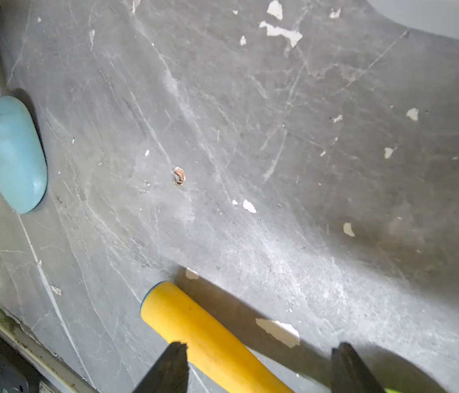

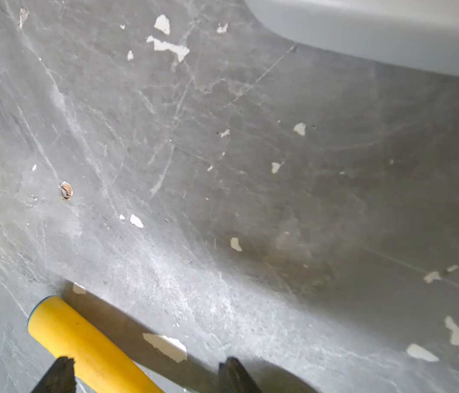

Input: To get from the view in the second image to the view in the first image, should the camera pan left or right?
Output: left
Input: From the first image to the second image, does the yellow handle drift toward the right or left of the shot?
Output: left
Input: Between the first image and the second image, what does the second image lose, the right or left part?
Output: left
